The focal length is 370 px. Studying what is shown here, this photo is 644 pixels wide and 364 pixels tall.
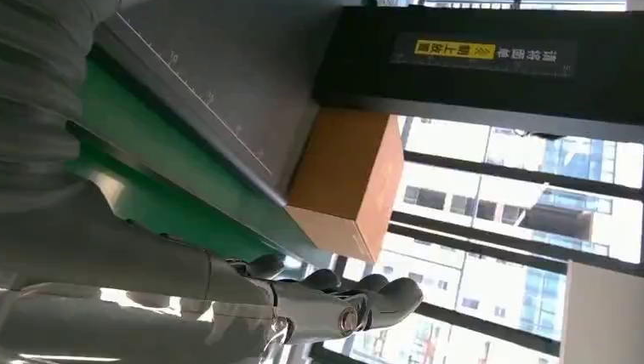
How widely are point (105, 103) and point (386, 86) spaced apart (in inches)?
13.21

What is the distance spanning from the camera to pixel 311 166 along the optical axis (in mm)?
532

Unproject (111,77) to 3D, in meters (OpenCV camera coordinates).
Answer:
(-0.140, -0.069, 0.245)

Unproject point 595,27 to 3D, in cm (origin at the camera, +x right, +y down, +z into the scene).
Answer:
(31.6, -17.8, 41.7)

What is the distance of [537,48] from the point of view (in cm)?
43.2

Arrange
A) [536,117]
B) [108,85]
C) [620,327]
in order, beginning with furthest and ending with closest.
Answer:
[620,327]
[536,117]
[108,85]

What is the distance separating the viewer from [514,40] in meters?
0.443

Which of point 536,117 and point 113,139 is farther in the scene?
point 536,117

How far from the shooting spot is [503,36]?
450 millimetres

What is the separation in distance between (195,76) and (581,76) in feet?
1.345

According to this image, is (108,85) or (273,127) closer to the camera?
(108,85)

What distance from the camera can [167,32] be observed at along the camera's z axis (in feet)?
0.810

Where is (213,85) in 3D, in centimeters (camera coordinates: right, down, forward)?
(-9.0, -8.0, 30.7)

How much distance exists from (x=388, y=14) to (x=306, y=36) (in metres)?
0.135

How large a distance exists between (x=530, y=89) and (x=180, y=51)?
0.377 meters

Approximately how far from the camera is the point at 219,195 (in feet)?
1.285

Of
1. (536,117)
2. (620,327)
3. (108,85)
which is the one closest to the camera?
(108,85)

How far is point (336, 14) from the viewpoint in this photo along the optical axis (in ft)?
1.757

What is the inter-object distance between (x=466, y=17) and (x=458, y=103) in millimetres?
125

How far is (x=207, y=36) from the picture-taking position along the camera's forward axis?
0.285m

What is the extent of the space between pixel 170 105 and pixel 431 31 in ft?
1.185

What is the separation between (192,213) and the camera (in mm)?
376

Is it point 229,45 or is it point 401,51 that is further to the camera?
point 401,51
